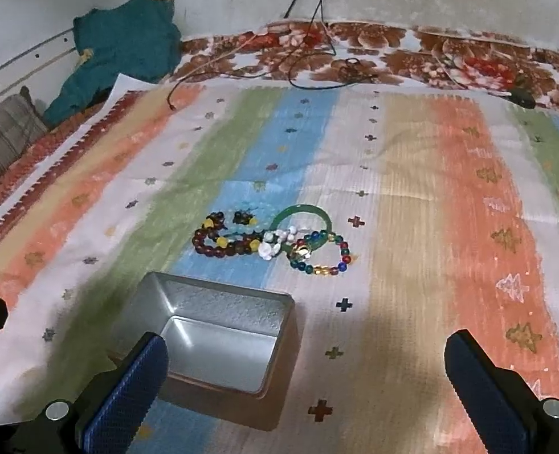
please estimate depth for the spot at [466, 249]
0.364 meters.

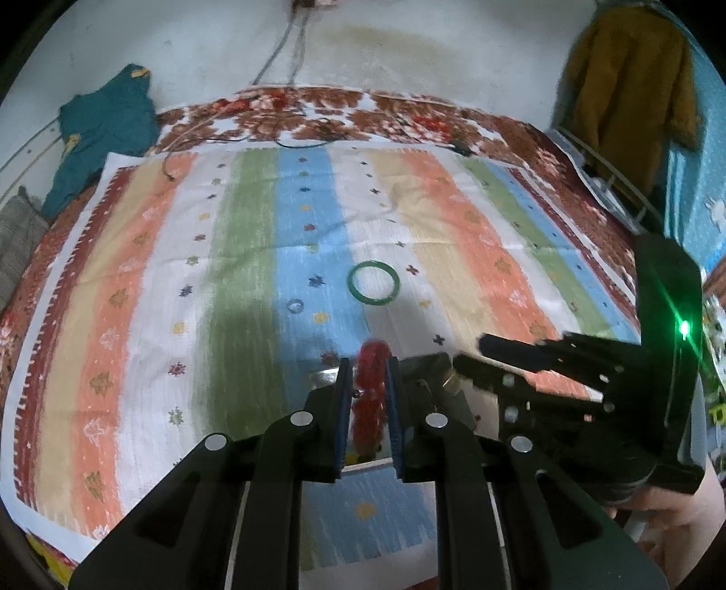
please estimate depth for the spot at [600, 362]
0.127 meters.

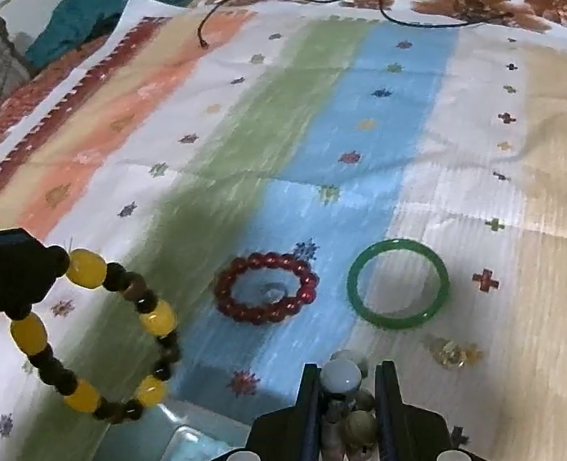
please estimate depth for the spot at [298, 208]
0.379 meters.

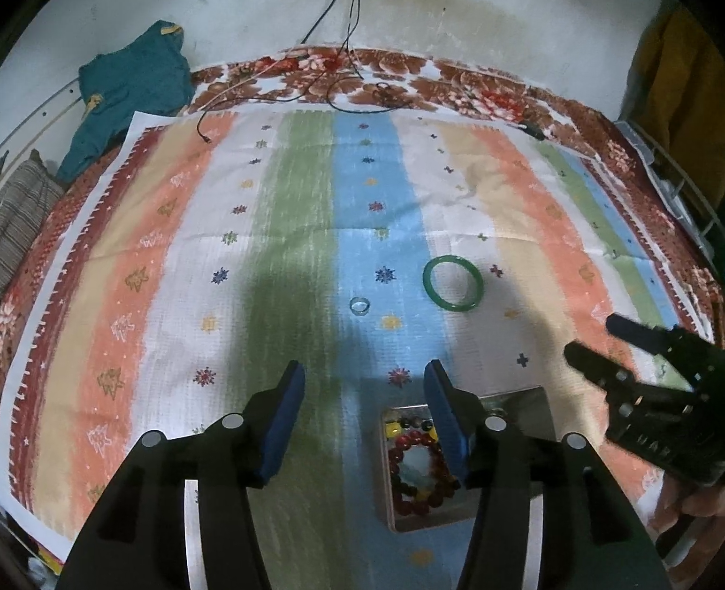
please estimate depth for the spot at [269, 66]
0.624 meters.

